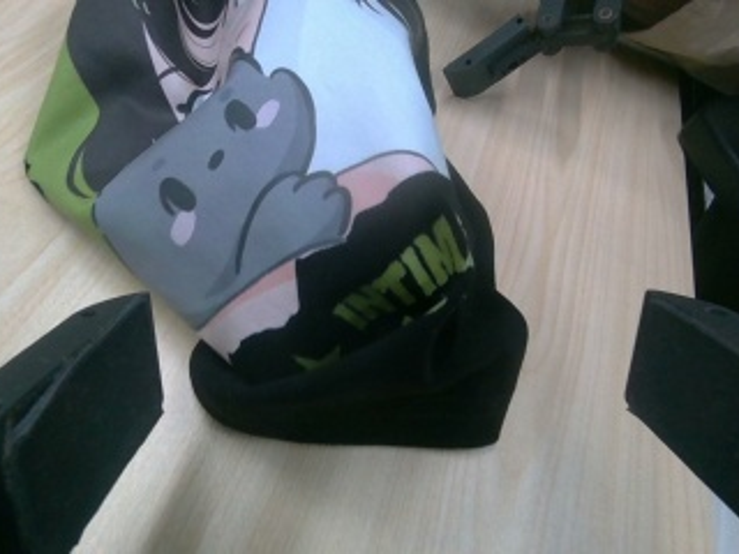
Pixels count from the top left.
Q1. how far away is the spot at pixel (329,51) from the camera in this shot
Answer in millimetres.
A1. ~121 millimetres.

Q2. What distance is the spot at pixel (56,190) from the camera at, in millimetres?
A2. ~147 millimetres.

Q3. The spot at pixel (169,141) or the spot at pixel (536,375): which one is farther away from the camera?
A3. The spot at pixel (536,375).

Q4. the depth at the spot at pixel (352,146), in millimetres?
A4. ~112 millimetres.

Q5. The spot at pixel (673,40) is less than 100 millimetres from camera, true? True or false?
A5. False.

